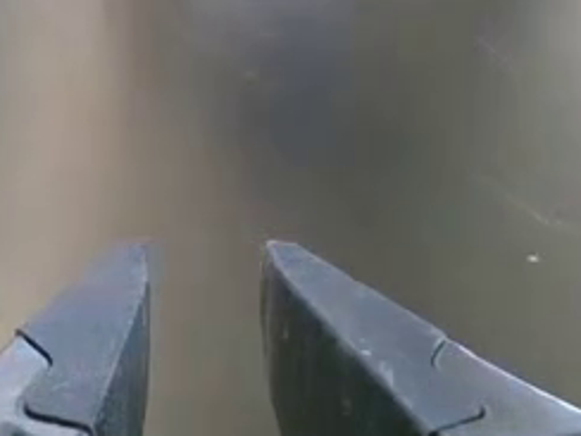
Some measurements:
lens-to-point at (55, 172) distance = 298 mm.
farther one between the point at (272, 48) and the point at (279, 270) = The point at (272, 48).
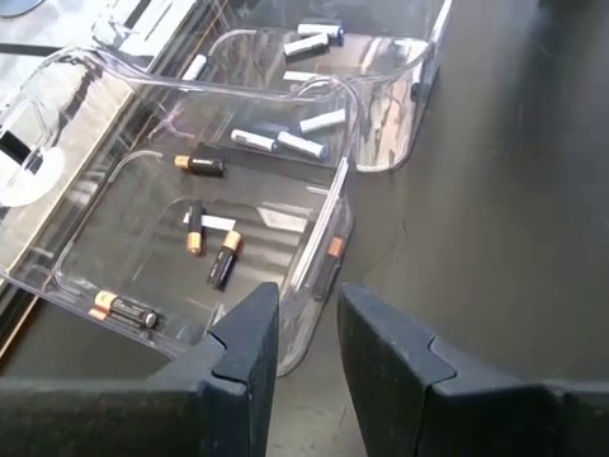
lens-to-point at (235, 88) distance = 272 mm.
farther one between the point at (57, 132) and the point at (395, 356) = The point at (57, 132).
